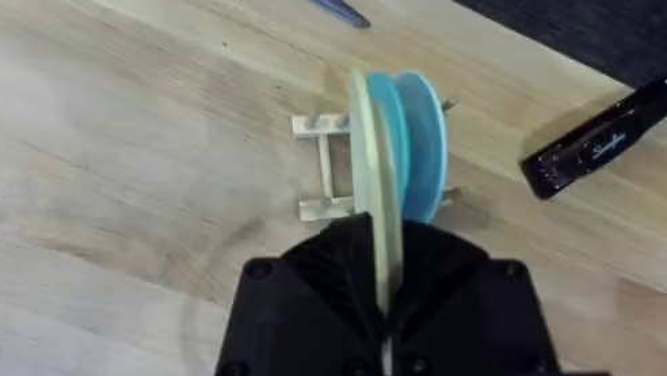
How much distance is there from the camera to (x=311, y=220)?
40.3 centimetres

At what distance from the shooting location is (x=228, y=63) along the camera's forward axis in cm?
41.0

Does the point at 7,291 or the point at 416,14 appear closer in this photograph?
the point at 7,291

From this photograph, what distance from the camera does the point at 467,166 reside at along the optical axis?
43.0 centimetres

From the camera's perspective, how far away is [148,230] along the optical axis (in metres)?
0.388

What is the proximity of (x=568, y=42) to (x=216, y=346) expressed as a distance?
1.432 meters

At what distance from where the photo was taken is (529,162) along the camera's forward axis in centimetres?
42.9

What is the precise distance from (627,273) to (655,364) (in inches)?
3.50

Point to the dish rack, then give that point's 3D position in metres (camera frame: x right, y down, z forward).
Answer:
(327, 166), at (-0.004, -0.018, 0.404)

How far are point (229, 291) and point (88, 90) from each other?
0.185 metres

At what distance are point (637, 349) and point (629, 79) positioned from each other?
129.4 centimetres

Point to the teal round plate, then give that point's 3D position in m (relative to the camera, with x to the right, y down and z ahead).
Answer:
[418, 148], at (0.055, -0.025, 0.317)

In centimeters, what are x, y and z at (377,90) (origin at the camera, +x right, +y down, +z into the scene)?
(3.0, -6.6, 33.3)

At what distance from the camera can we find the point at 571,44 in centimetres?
143.9

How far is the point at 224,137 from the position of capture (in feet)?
1.323

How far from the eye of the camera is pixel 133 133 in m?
0.394

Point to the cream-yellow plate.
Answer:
[372,175]

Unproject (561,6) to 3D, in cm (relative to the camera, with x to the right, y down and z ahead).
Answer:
(68.8, -55.0, 144.5)

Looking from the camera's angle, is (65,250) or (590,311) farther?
(590,311)
